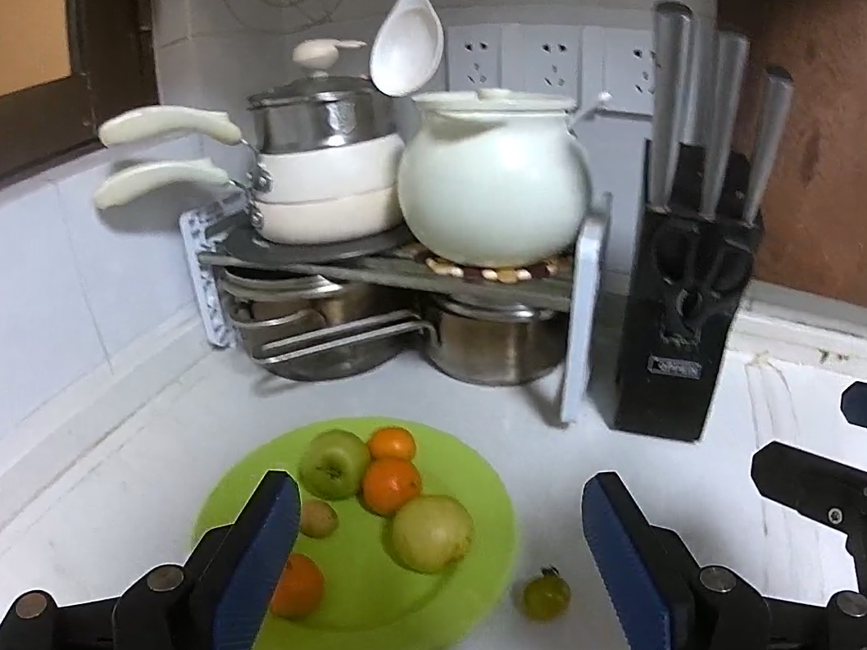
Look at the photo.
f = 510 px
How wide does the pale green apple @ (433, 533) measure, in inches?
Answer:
Approx. 2 in.
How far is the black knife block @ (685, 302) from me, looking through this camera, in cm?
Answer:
Approx. 34 cm.
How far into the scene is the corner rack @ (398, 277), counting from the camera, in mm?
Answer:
Approx. 390 mm.
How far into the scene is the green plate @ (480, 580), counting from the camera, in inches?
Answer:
Approx. 11 in.
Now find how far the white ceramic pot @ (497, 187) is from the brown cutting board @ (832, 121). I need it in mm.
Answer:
Approx. 348 mm.
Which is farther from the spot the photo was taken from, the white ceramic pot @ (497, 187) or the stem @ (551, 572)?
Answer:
The white ceramic pot.
